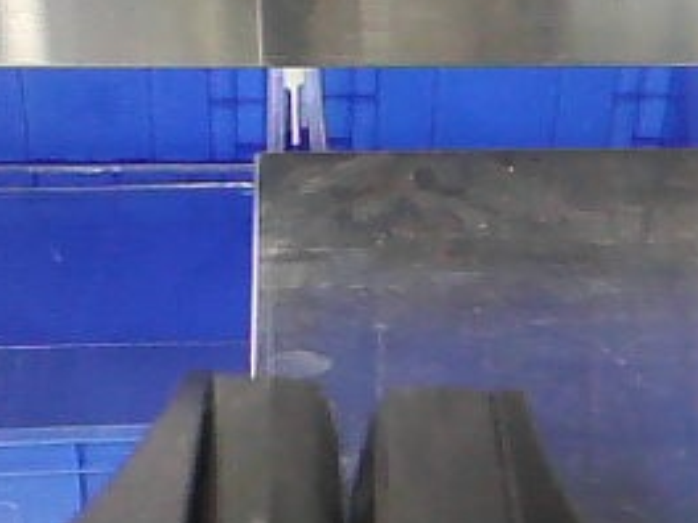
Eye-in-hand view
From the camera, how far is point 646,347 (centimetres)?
50.1 centimetres
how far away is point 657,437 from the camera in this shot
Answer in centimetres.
45.6 centimetres
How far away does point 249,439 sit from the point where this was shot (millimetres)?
108 millimetres
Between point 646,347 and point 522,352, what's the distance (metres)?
0.048 metres
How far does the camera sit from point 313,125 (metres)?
1.184 metres
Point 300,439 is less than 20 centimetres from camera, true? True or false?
true
